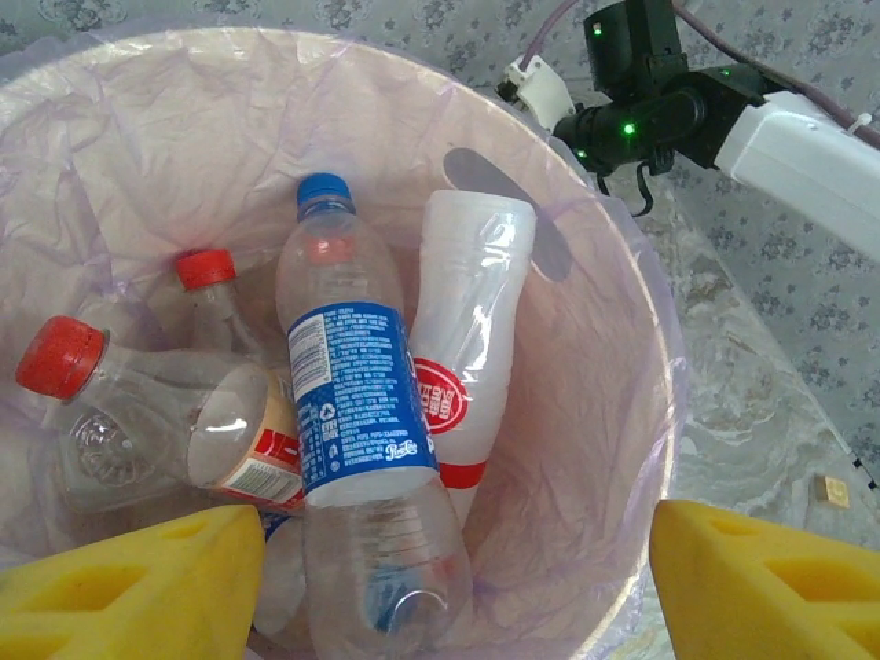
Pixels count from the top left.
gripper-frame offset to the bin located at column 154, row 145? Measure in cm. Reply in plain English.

The TCP reaches the bin located at column 154, row 145 after a tool-frame translation of 13.1 cm to the left, 4.4 cm up and 17.6 cm forward.

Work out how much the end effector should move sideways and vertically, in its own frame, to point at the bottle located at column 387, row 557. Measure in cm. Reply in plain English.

Aligning the claw with the bottle located at column 387, row 557 in gripper coordinates takes 2.4 cm to the left and 8.9 cm down.

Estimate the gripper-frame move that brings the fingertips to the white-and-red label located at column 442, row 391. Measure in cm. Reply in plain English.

You'd move 0.5 cm to the left, 6.4 cm down and 14.9 cm forward.

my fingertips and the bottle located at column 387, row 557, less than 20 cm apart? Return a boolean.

true

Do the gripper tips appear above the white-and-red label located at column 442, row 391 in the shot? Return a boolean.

False.

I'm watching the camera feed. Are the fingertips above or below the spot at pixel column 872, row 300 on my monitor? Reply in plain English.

The fingertips appear below the spot at pixel column 872, row 300 in the camera image.

